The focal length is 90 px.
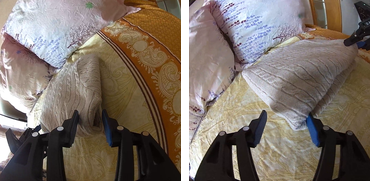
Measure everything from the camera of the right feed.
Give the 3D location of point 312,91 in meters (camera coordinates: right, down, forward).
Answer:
(0.042, 0.001, 0.103)

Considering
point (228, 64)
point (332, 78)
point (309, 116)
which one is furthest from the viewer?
point (228, 64)

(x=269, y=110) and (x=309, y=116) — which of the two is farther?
(x=269, y=110)

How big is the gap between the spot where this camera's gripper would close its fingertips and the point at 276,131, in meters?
0.037

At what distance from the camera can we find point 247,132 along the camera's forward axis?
7.1 cm

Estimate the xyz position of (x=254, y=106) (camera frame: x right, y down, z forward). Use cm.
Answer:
(-5.6, 3.5, 18.3)

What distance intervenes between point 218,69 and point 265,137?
0.780 feet

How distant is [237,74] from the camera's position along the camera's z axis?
0.981ft

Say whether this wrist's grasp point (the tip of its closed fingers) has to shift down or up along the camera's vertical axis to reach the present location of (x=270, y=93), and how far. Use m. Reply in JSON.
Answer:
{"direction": "up", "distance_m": 0.032}

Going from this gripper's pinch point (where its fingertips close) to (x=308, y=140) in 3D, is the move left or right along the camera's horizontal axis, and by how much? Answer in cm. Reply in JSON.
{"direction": "right", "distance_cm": 3.3}

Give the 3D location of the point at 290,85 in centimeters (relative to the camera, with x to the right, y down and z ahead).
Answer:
(1.3, -0.6, 11.0)

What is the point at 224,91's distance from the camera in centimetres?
26.3

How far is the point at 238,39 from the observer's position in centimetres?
23.8

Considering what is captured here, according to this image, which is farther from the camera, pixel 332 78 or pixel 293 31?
pixel 293 31

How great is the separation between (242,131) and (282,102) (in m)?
0.058

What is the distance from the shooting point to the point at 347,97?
0.423 ft

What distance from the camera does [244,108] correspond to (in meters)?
0.189

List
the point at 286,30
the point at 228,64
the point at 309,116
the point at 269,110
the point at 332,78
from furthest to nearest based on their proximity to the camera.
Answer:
the point at 286,30 → the point at 228,64 → the point at 269,110 → the point at 332,78 → the point at 309,116

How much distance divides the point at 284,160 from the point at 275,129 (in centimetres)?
5.6

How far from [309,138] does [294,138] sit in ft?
0.080

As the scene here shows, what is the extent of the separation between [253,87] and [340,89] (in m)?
0.174

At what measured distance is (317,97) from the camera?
0.106m

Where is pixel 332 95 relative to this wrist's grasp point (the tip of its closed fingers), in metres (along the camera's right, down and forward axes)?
(0.083, -0.026, 0.001)

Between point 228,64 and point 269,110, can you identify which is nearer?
point 269,110

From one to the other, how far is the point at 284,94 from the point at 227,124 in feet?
0.549

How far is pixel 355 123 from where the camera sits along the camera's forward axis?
95 millimetres

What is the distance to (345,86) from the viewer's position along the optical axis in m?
0.143
